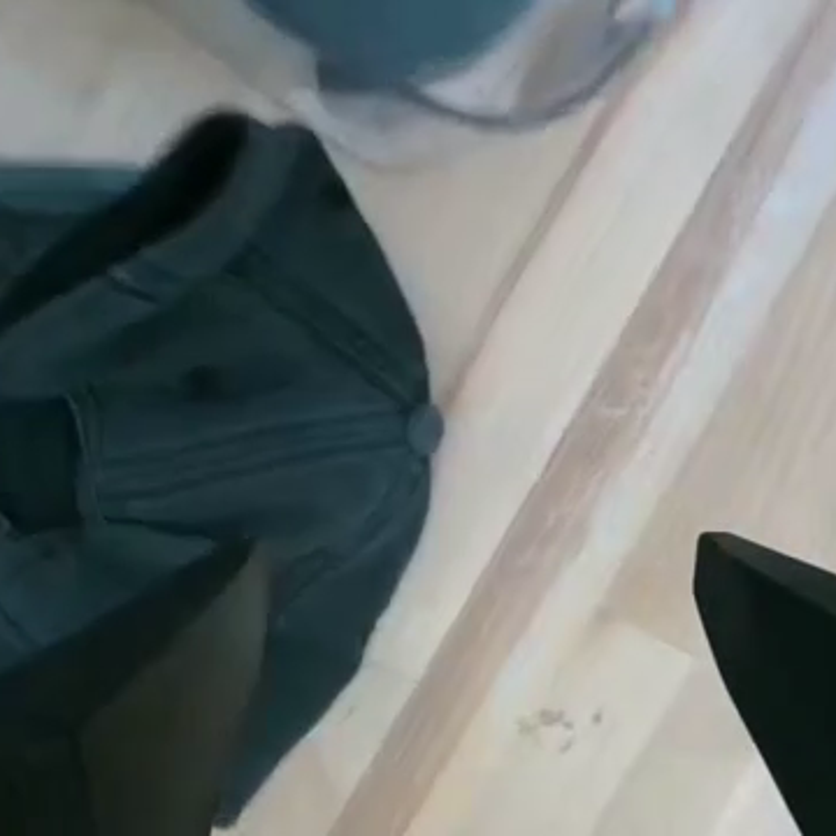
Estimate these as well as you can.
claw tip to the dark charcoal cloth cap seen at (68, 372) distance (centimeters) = 14.8
